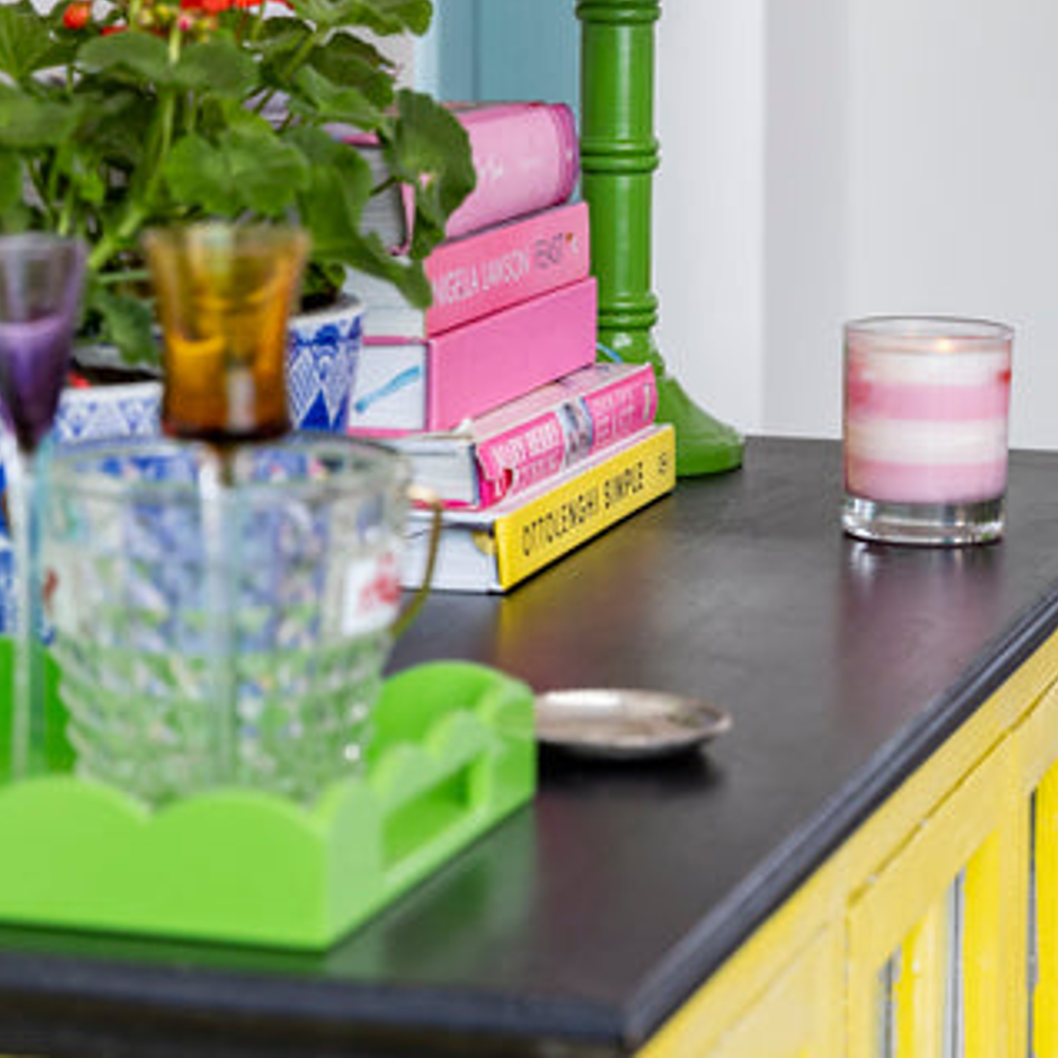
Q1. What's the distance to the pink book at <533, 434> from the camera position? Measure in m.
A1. 2.42 m

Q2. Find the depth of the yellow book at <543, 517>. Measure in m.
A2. 2.39 m

